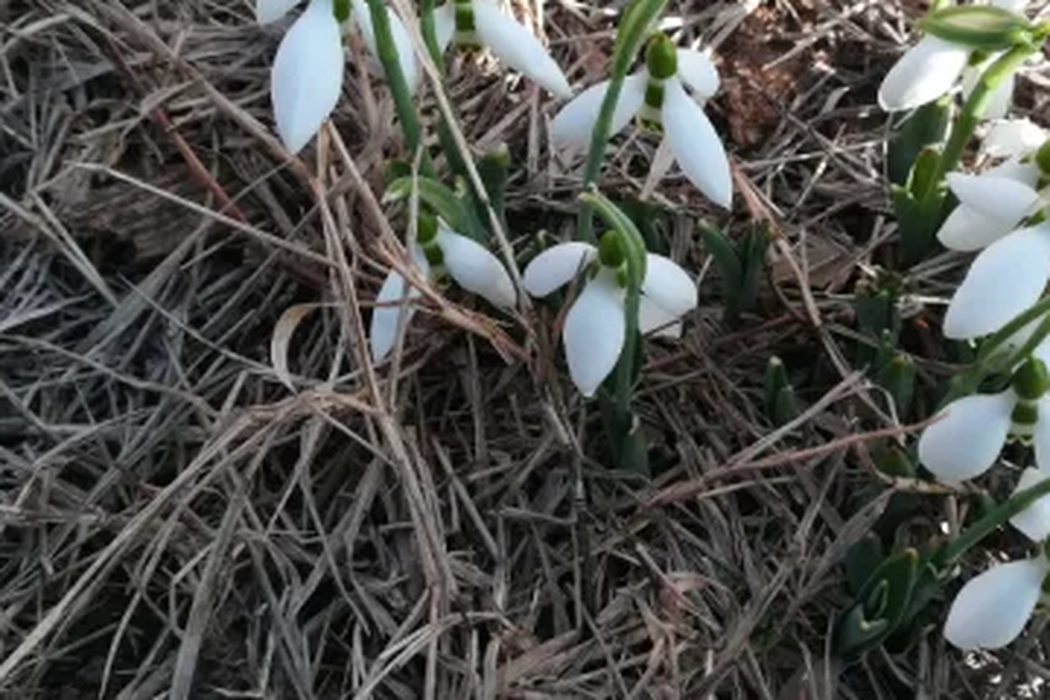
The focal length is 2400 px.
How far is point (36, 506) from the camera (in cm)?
37.1
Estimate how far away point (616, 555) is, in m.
0.375
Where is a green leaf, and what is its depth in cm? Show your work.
Location: (981, 27)
Edges: (920, 21), (1036, 36)
Span in the image = sqrt((1036 - 920)^2 + (36 - 21)^2) = 117 px
Actual span ≈ 1.7 cm
Distance from the camera = focal length * actual span / span in the image = 2400 * 1.7 / 117 = 34.9 cm
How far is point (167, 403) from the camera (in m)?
0.384
